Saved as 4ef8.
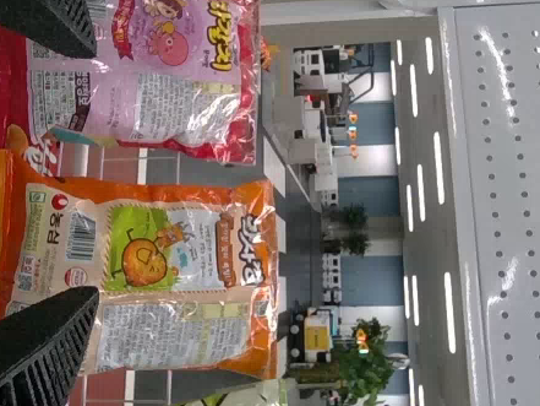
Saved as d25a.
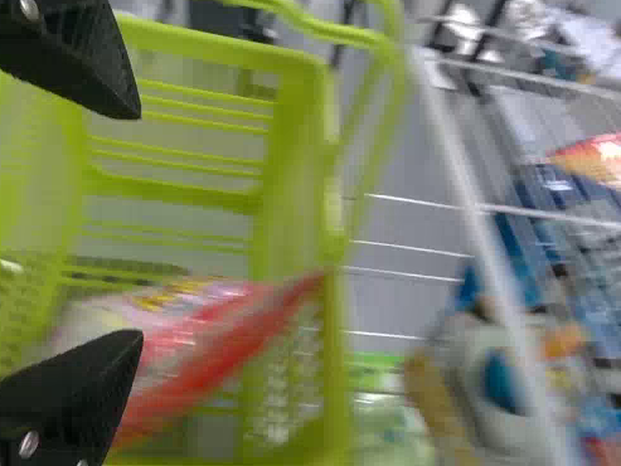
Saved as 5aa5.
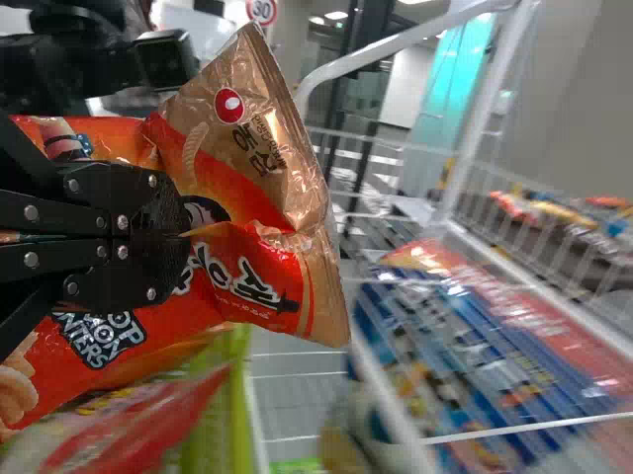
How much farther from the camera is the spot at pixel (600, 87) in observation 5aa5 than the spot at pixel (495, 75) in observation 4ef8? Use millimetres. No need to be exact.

1385

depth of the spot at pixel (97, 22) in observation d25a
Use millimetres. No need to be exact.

129

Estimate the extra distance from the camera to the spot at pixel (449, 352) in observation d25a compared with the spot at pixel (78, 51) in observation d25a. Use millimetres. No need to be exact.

314

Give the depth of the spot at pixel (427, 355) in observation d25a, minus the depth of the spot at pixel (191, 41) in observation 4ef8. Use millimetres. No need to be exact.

94

